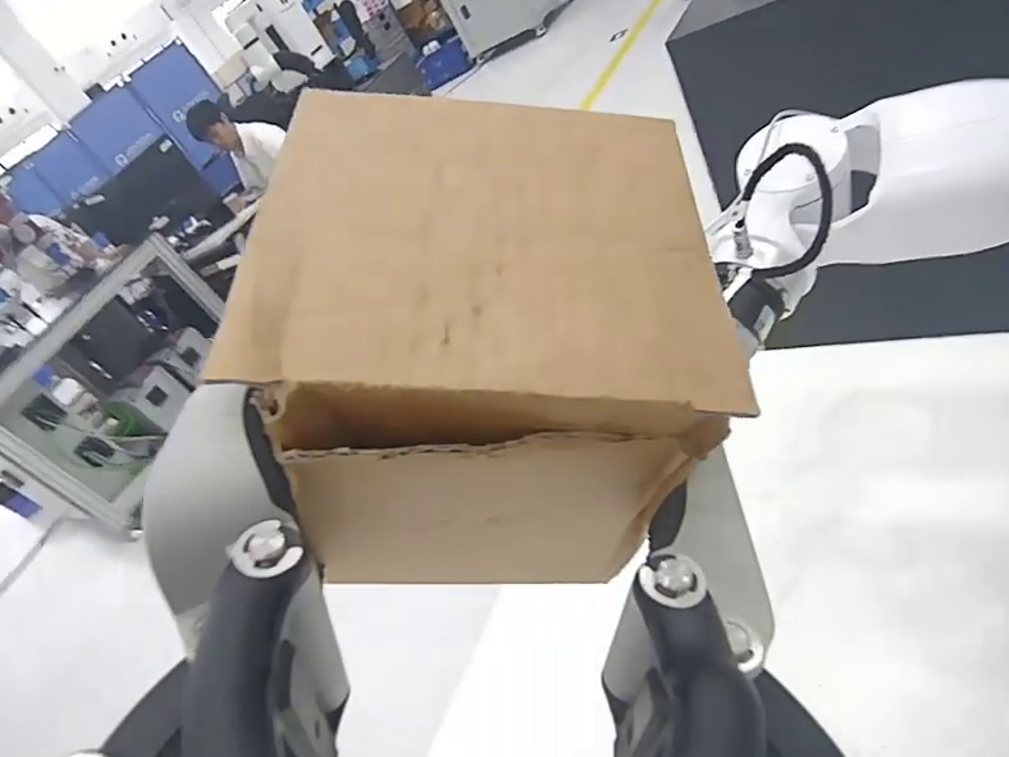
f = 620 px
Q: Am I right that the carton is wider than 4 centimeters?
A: yes
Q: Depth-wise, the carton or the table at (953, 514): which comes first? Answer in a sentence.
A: Comparing how far the carton and the table are from the camera, the nearer is the carton.
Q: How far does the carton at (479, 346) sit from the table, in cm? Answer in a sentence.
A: A straight line from the table to the carton would be 61.8 centimeters long.
